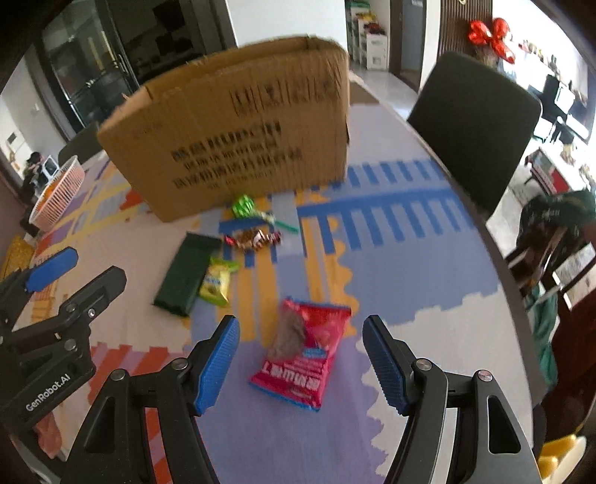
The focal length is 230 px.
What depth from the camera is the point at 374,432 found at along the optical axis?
0.13 meters

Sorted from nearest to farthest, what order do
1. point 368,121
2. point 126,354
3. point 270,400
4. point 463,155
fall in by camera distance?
point 270,400 < point 126,354 < point 368,121 < point 463,155

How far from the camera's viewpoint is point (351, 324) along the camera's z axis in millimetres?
175

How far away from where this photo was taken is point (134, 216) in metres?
0.28

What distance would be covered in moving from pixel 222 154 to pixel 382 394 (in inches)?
9.54

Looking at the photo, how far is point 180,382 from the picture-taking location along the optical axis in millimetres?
64

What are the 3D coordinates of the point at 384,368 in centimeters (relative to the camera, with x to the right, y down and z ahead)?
(3.4, 4.6, 8.2)

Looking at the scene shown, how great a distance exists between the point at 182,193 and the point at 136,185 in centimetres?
5.5

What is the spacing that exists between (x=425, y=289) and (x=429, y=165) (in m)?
0.18

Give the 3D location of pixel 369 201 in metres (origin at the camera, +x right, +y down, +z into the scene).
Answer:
(0.072, -0.058, 0.232)

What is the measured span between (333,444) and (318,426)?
2.0cm

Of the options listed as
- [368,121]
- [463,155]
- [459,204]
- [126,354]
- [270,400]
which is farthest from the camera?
[463,155]

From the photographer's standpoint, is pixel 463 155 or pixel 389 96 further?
pixel 389 96

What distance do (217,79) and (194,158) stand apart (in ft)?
0.27

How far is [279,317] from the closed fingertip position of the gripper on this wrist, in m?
0.06

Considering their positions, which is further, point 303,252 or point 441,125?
point 441,125

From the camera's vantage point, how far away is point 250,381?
15.1 centimetres

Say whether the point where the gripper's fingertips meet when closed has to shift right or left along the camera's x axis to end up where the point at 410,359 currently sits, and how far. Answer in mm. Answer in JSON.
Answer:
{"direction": "right", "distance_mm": 42}

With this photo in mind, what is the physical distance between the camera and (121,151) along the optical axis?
0.484 feet

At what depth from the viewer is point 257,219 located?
23.7 cm

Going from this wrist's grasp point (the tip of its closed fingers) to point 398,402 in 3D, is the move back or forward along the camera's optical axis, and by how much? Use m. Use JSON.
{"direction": "back", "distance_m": 0.065}

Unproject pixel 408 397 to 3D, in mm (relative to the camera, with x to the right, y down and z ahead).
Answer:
(36, 47, 61)

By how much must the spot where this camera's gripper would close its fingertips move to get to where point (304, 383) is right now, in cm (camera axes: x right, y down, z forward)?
(0.1, 5.2, 1.3)

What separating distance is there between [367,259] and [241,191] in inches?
5.79

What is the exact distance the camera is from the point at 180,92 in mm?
122

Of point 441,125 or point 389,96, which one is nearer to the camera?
point 441,125

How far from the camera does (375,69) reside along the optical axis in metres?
2.39
